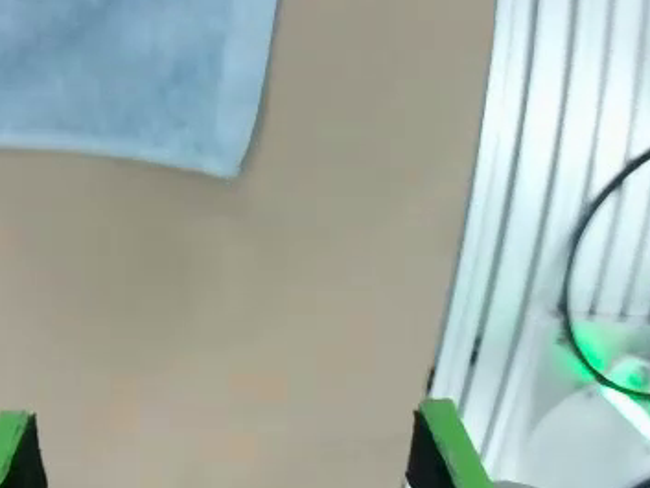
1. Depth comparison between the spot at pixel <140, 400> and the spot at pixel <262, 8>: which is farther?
spot at pixel <140, 400>
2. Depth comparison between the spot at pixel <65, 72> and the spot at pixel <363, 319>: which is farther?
spot at pixel <363, 319>
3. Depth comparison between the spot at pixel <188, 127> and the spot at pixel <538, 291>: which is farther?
spot at pixel <538, 291>
